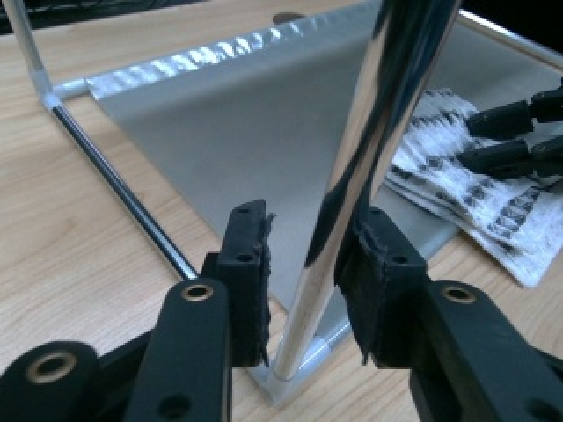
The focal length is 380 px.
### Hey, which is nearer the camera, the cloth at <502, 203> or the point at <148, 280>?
The point at <148, 280>.

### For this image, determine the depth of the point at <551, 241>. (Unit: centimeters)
25 cm.

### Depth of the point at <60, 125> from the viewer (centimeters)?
26 cm.

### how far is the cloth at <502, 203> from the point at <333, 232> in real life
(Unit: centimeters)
21 cm.

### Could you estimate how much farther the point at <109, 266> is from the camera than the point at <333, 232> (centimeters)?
11 cm.

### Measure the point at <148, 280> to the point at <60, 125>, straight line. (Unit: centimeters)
15 cm.

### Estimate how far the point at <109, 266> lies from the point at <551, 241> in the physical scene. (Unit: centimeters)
27 cm.

